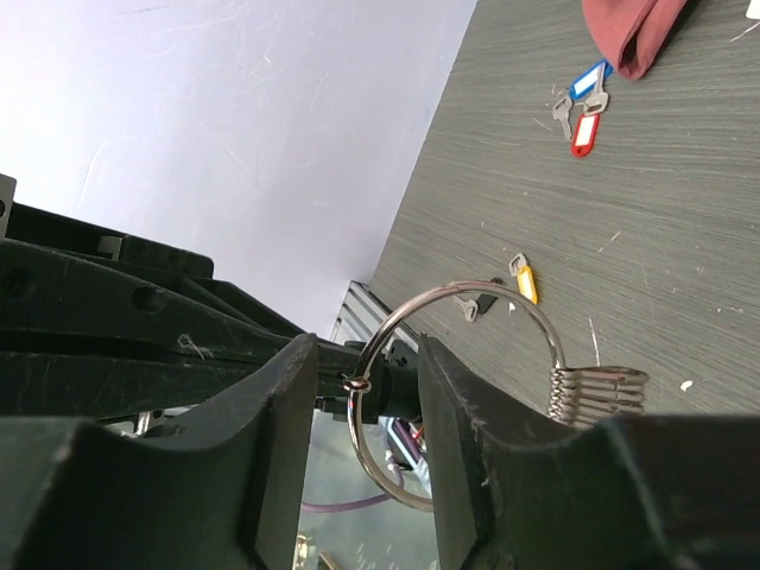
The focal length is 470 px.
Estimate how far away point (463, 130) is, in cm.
64.9
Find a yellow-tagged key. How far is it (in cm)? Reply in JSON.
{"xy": [520, 270], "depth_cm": 48.8}
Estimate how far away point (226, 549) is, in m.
0.067
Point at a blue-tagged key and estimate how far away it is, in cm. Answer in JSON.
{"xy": [584, 83], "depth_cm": 46.8}
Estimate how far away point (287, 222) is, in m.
0.768
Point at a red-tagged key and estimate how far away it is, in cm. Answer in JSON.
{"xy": [587, 127], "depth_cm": 45.5}
